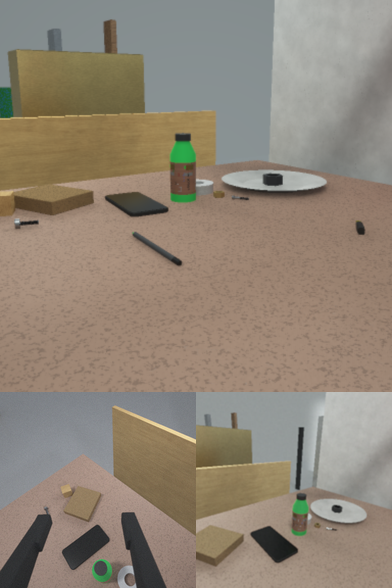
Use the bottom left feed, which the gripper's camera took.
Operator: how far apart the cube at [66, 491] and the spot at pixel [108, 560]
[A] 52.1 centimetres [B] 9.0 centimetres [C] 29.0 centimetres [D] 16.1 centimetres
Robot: [C]
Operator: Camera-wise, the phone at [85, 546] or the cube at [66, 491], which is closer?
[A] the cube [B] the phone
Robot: [B]
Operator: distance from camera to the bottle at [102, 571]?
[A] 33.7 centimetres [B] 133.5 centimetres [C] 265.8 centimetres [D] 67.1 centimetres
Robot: [A]
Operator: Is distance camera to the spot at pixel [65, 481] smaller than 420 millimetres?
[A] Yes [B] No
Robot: [B]
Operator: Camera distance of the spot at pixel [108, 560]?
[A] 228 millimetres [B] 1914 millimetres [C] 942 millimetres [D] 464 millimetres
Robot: [D]
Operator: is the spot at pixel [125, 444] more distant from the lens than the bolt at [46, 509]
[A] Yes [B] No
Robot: [A]
